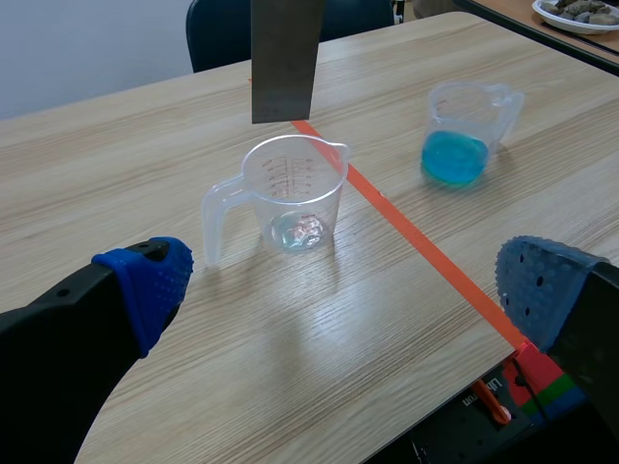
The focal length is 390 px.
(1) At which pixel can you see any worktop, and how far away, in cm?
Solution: (389,319), 34.2cm
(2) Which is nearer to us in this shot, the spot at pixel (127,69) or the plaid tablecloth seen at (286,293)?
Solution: I don't see the plaid tablecloth anywhere in the frame.
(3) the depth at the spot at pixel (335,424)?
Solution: Roughly 28.4cm from the viewpoint.
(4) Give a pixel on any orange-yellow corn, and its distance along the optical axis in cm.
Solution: I can't spot any orange-yellow corn.
